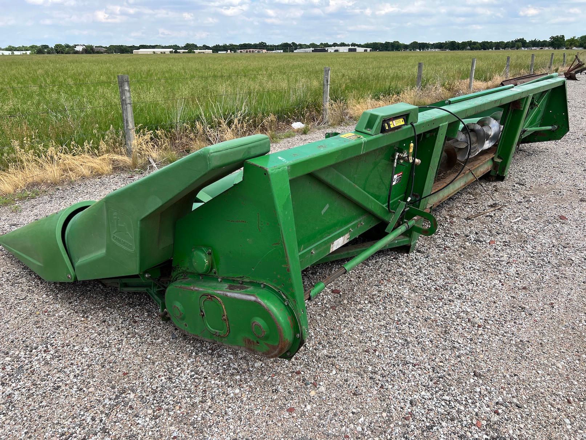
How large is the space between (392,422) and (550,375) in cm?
97

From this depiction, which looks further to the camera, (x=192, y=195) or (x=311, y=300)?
(x=311, y=300)

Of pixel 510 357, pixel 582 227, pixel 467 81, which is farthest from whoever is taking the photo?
pixel 467 81

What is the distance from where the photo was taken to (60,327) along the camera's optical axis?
2.56m

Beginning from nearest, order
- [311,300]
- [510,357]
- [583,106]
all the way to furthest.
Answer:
[510,357] < [311,300] < [583,106]

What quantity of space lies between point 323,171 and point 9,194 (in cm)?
429

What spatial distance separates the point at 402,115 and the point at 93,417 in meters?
2.43

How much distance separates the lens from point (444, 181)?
395cm

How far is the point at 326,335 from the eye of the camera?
250 centimetres

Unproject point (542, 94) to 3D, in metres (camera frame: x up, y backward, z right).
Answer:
(1.82, -5.91, 3.62)

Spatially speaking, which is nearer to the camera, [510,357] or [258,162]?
[258,162]

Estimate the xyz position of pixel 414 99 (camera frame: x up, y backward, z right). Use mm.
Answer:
(3152, -10703, 3185)

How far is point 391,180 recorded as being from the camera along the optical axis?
2.99m

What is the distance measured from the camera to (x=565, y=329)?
2.56m

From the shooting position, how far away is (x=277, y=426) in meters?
1.91

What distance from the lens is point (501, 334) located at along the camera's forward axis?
2514 millimetres

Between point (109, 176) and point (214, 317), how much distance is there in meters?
4.17

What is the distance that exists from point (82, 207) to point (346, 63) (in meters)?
25.6

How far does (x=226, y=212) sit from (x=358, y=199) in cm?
100

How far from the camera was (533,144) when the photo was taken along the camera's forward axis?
7109 millimetres

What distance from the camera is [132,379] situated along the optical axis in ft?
7.10

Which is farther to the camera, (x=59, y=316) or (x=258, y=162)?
(x=59, y=316)

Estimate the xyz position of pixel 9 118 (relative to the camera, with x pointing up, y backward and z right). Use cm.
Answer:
(153, -611, -424)
